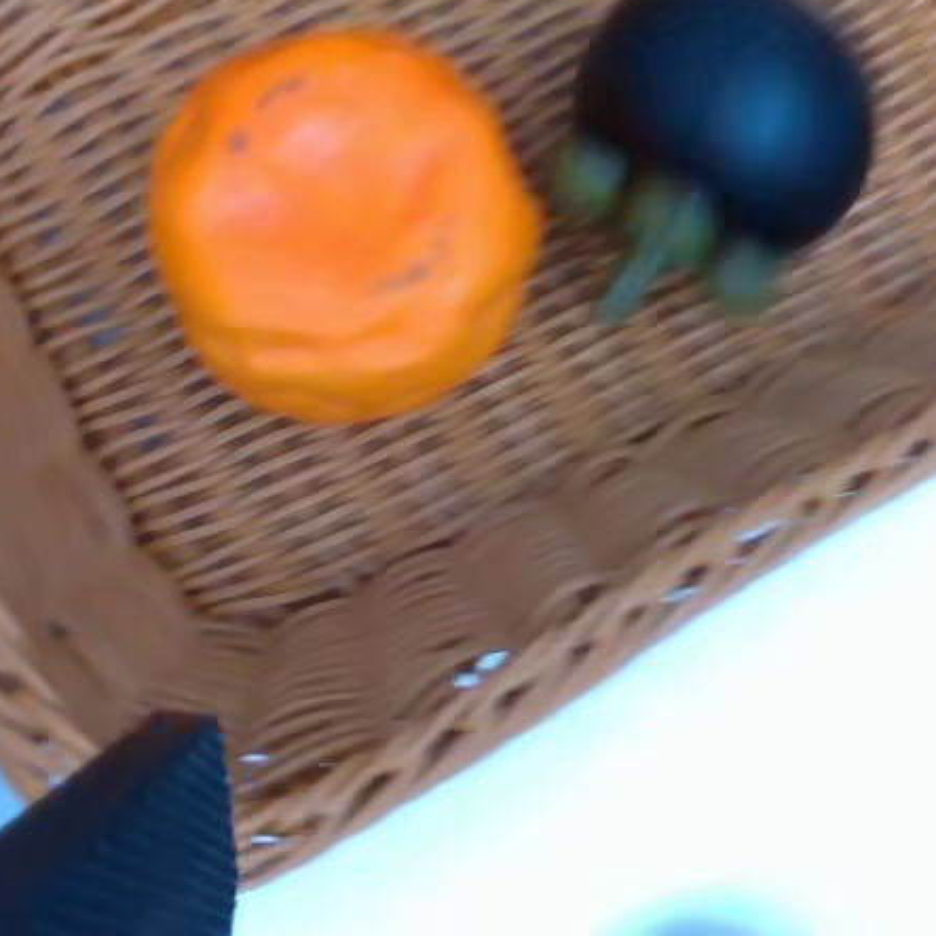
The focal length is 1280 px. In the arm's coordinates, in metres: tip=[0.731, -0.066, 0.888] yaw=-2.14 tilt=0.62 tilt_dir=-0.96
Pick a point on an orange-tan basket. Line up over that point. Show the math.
Orange-tan basket: at (385, 592)
Going straight down, the gripper lands at: (458, 702)
Offset right in the image ≈ -0.008 m
Offset up in the image ≈ 0.021 m
Image right, in the arm's axes = (cos(yaw), sin(yaw)) = (cos(-2.14), sin(-2.14)) = (-0.539, -0.842)
Image up, in the arm's axes = (-sin(yaw), cos(yaw)) = (0.842, -0.539)
Move = offset right × image right + offset up × image up = -0.008 × (-0.539, -0.842) + 0.021 × (0.842, -0.539) = (0.022, -0.005) m
New position = tip + move = (0.731, -0.066) + (0.022, -0.005) = (0.753, -0.071) m
Length of the move = √(0.022² + (-0.005)²) = 0.023 m
Lined up before the move (within 0.02 m)? 0.023 ≥ 0.02, so no
